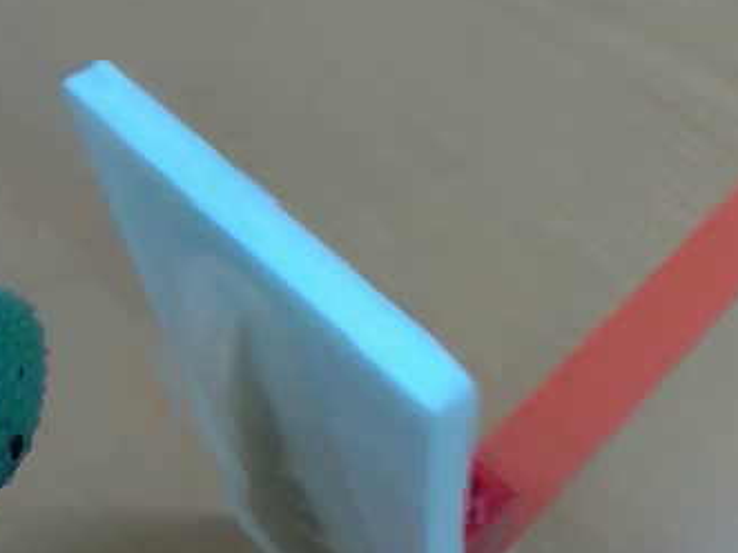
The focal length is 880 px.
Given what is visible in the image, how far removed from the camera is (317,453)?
0.102m

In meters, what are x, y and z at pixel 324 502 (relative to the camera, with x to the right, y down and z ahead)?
(-0.006, 0.029, 0.113)

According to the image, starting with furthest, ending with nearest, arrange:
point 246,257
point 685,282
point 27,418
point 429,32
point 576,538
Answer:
1. point 429,32
2. point 685,282
3. point 576,538
4. point 27,418
5. point 246,257

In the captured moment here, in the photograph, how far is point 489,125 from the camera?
244 mm

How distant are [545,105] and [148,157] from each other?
17.7cm

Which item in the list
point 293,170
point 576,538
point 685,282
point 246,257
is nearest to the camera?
point 246,257

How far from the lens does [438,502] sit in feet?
0.280

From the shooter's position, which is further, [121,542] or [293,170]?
[293,170]

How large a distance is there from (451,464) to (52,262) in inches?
6.98

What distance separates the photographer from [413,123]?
0.248m

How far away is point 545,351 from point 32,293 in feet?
0.419

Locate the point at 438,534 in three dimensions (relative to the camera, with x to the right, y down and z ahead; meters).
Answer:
(0.007, 0.027, 0.092)

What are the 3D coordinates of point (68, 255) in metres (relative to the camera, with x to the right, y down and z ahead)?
(-0.076, -0.005, 0.234)

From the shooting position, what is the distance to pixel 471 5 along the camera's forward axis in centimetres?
27.7

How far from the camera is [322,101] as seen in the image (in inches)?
10.14

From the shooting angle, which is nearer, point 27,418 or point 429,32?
point 27,418

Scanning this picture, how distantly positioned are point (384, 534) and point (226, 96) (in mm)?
187

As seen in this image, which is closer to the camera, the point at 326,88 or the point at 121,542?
the point at 121,542

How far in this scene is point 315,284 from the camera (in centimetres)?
7.8

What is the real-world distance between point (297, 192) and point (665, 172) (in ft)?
0.322

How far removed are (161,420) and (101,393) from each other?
0.017 metres

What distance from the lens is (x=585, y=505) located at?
6.92 inches

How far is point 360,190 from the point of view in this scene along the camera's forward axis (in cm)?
23.5
